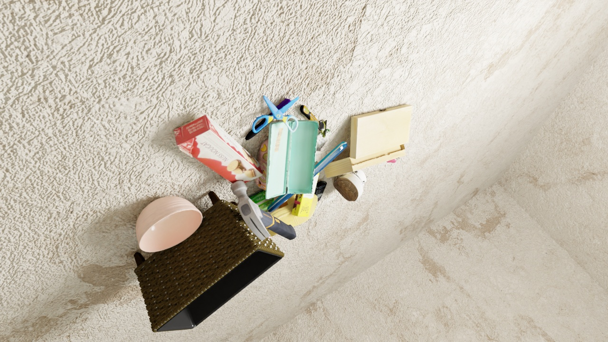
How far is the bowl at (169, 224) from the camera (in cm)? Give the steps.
Edges: (136, 223), (201, 223)
Physical size across the view: about 14.7 cm
Apparent size = 201 - 136 = 65 px
Focal length: about 440 px
Distance from the camera = focal length * physical size / apparent size = 440 * 14.7 / 65 = 99.5 cm
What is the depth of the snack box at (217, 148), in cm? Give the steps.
Edges: (185, 124), (249, 180)
Physical size across the view: about 18.5 cm
Apparent size = sqrt((249 - 185)^2 + (180 - 124)^2) = 85 px
Distance from the camera = focal length * physical size / apparent size = 440 * 18.5 / 85 = 95.8 cm
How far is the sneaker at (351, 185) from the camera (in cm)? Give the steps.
Edges: (333, 182), (365, 182)
Physical size across the view: about 10.5 cm
Apparent size = 365 - 333 = 32 px
Distance from the camera = focal length * physical size / apparent size = 440 * 10.5 / 32 = 144.4 cm
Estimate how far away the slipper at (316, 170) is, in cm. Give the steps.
Edges: (267, 211), (347, 143)
Physical size across the view: about 28.5 cm
Apparent size = sqrt((347 - 267)^2 + (211 - 143)^2) = 105 px
Distance from the camera = focal length * physical size / apparent size = 440 * 28.5 / 105 = 119.4 cm
